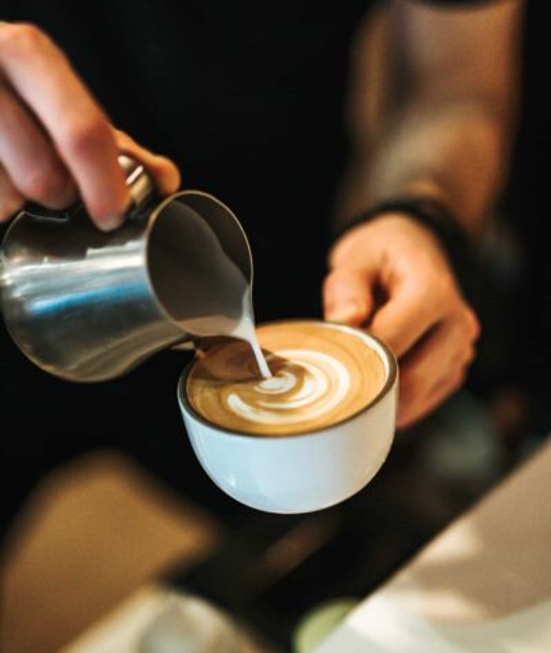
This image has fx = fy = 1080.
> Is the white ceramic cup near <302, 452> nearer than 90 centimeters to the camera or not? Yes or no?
Yes.
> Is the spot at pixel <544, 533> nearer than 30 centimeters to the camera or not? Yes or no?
No.
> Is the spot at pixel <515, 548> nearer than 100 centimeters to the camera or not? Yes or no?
Yes.
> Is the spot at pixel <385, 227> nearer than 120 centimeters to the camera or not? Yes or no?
Yes.
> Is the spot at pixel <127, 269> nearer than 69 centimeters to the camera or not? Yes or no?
Yes.
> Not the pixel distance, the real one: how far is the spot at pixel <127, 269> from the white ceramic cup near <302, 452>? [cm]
Roughly 10.9 centimeters.
